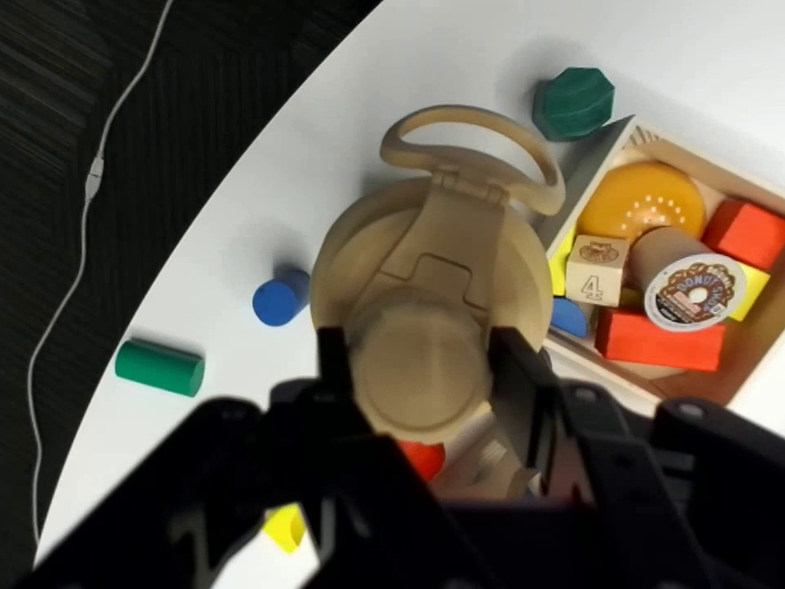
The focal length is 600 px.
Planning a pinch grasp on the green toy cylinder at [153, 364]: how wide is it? Around 3.0cm.
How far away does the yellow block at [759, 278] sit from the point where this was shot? Around 35.5cm.
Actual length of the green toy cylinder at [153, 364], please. Around 6.6cm.
